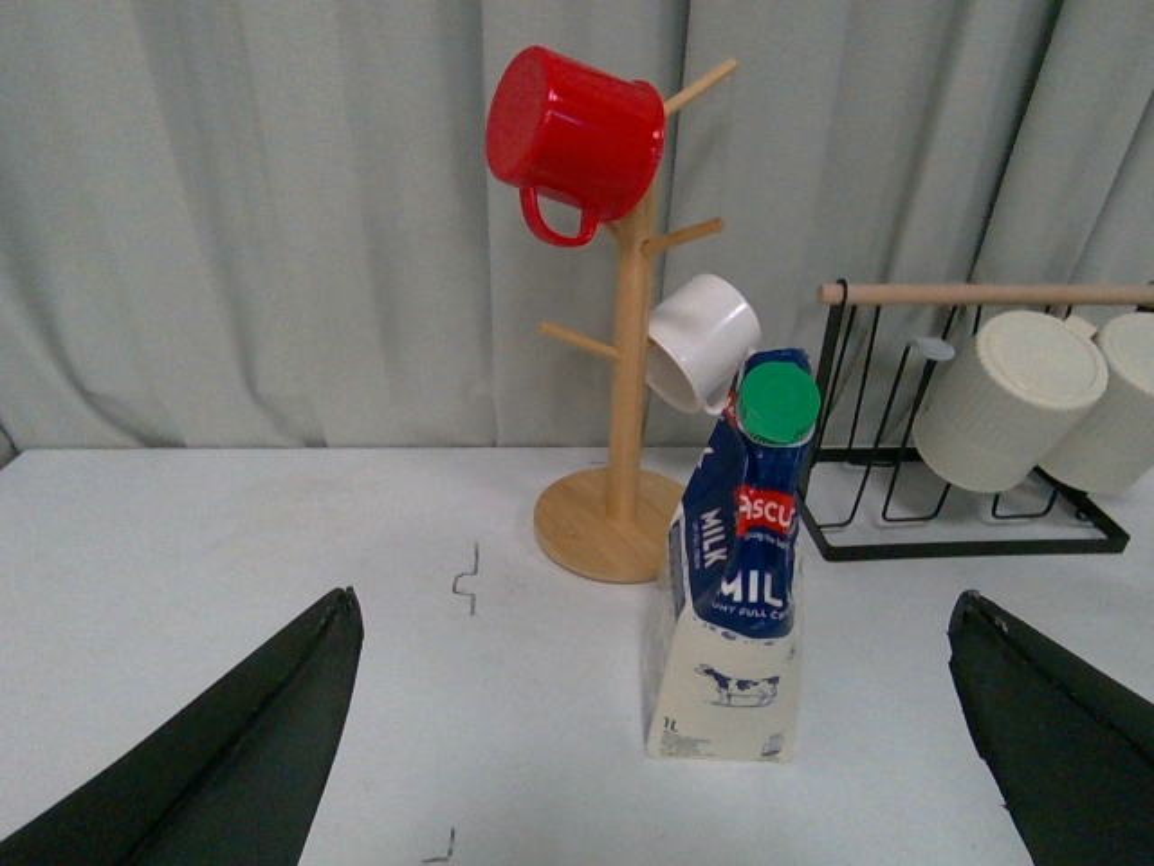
From the camera's view, which of the two is not the rightmost: the wooden mug tree or the green cap at column 779, row 397?
=> the wooden mug tree
From the camera's viewpoint, on which side of the green cap at column 779, row 397 is the wooden mug tree not located: right or left?
=> right
